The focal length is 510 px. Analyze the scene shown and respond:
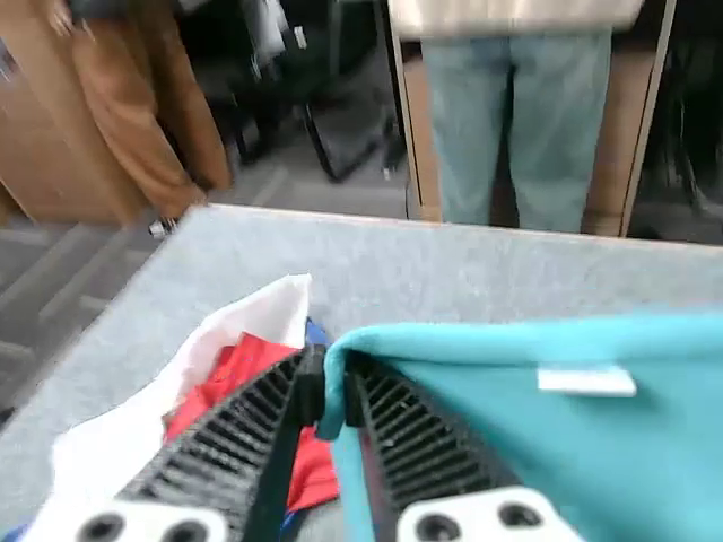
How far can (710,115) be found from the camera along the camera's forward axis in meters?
1.47

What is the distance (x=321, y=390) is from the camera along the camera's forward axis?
11.9cm

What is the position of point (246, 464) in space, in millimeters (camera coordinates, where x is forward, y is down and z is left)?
(88, 34, 17)

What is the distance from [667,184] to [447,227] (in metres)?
1.29

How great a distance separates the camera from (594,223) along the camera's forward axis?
1257 millimetres

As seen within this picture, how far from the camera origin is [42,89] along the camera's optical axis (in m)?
1.59

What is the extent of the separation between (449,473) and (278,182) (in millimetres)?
1923

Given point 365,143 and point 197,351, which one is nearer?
point 197,351

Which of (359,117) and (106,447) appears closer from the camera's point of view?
(106,447)

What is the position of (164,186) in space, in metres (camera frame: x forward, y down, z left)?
(1.797, -0.275, 0.645)

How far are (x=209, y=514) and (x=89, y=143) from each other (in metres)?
1.93

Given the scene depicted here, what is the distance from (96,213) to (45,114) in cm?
41.5

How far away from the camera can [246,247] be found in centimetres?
55.8

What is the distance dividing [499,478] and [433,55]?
3.068 ft

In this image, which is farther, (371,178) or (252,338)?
(371,178)

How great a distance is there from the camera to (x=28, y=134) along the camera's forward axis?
1.74m

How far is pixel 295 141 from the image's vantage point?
213.3 centimetres

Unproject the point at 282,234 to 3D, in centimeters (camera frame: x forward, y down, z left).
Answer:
(56.3, -3.5, 7.3)

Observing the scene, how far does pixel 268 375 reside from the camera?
0.379ft

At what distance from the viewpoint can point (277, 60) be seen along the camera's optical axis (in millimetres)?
1890

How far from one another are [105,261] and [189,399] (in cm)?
159.9

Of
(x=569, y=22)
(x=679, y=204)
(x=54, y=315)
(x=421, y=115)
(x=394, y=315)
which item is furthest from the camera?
(x=54, y=315)

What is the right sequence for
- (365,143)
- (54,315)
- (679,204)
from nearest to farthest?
1. (679,204)
2. (54,315)
3. (365,143)
